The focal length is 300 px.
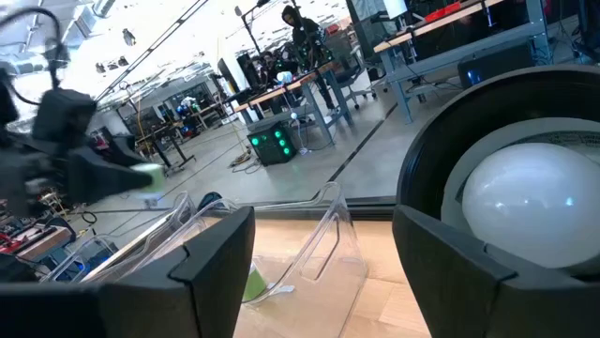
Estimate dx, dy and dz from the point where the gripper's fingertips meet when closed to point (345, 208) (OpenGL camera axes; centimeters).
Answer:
(3.8, -2.5, -21.0)

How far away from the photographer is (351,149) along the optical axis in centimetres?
317.1

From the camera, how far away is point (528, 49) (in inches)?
84.23

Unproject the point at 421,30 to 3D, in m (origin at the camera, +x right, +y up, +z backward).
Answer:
(1.037, 1.151, -2.553)

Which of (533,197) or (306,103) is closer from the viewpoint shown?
(533,197)

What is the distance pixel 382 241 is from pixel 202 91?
209.15 inches

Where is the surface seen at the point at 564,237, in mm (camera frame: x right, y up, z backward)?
(112, -30, -127)

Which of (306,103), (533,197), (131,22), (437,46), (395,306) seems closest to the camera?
(533,197)

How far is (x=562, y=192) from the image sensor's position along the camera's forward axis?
0.419ft

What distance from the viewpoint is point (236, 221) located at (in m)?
0.091

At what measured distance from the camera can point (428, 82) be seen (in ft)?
10.103

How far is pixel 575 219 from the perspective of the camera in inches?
4.89

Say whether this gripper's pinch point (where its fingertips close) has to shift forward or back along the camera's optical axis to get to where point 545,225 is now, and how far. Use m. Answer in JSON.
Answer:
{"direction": "forward", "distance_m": 0.022}

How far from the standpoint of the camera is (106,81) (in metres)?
4.833

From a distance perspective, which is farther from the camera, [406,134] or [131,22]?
[131,22]

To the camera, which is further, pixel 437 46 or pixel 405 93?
pixel 405 93

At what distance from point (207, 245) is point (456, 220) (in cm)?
15.8

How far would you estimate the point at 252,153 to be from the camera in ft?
15.487

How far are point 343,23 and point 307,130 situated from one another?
1707 millimetres

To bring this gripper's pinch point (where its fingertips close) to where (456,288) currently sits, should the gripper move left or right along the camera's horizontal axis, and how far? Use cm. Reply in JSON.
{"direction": "right", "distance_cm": 2.6}

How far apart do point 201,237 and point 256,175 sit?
12.358 ft

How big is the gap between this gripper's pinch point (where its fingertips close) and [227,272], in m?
0.044

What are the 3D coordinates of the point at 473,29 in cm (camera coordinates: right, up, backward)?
(144.4, 113.0, -248.4)

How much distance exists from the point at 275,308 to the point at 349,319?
0.081 m

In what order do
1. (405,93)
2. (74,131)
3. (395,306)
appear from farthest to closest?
(405,93) → (74,131) → (395,306)

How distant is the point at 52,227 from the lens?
173.8 centimetres
